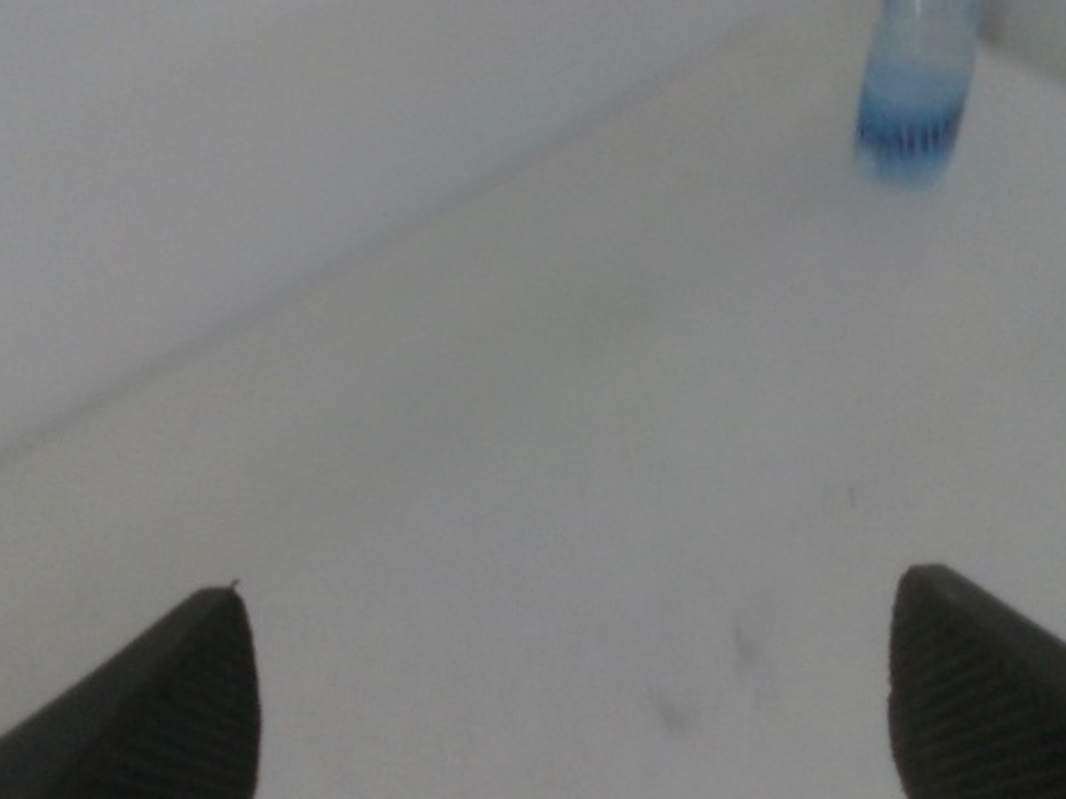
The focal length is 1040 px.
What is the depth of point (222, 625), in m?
0.105
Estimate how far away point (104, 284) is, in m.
0.607
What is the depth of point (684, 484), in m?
0.575
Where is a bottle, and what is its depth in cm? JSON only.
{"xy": [922, 51], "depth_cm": 61.4}
